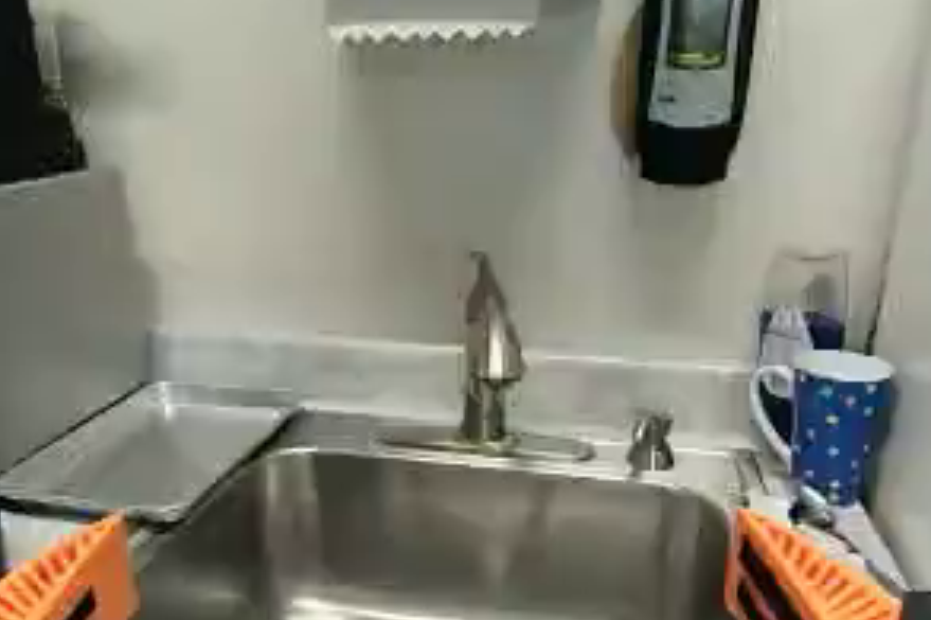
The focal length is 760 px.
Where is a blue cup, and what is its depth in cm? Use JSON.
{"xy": [843, 392], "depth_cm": 73.2}
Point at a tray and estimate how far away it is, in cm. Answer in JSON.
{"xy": [144, 459], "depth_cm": 85.1}
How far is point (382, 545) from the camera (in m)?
0.924
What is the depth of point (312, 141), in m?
0.966
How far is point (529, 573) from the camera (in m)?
0.885
